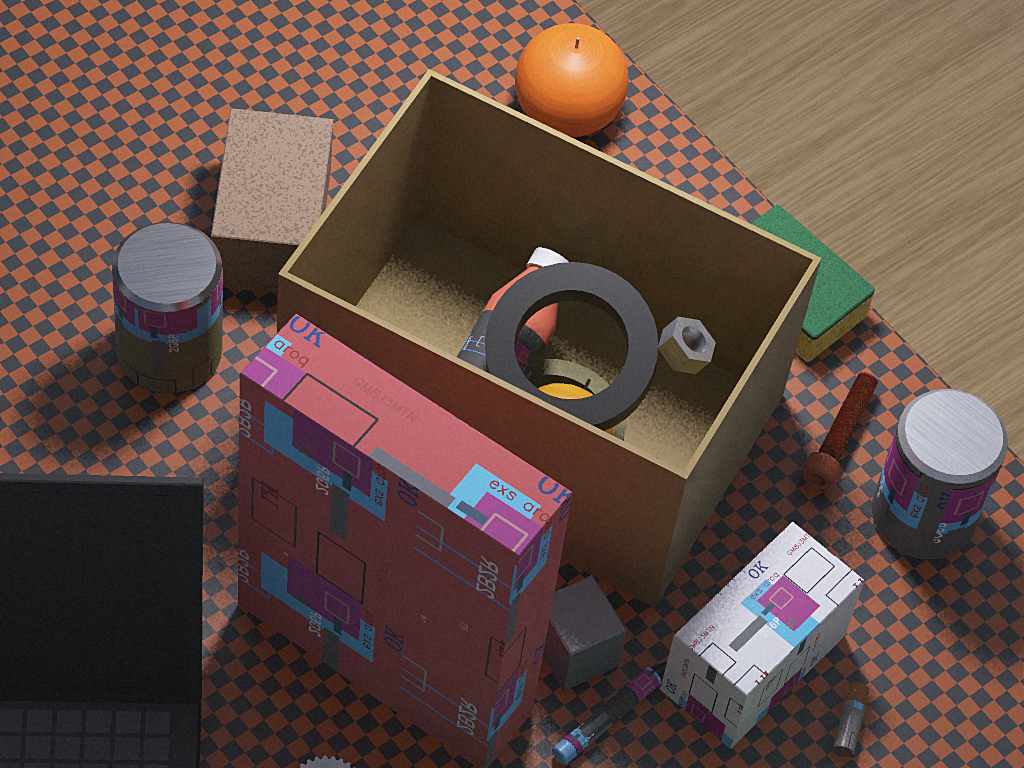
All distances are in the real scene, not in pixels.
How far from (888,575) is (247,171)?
53.1 centimetres

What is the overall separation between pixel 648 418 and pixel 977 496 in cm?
24.6

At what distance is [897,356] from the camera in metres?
2.242

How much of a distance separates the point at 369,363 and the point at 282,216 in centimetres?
35.2

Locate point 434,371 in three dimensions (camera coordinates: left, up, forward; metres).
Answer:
(0.050, 0.008, 2.027)

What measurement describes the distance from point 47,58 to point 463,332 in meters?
0.389

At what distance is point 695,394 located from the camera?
7.241 ft

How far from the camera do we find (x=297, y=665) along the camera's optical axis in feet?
6.792

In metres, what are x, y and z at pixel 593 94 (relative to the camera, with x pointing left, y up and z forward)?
(-0.059, 0.211, 2.269)

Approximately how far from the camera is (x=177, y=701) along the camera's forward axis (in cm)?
203.4

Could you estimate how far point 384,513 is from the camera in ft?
6.115

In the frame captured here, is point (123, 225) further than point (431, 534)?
Yes

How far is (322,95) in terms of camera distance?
2328mm

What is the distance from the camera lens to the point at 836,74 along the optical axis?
3.359 meters

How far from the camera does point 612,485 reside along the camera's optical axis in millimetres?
2023

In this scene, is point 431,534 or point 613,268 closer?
point 431,534

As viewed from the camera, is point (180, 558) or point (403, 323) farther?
point (403, 323)
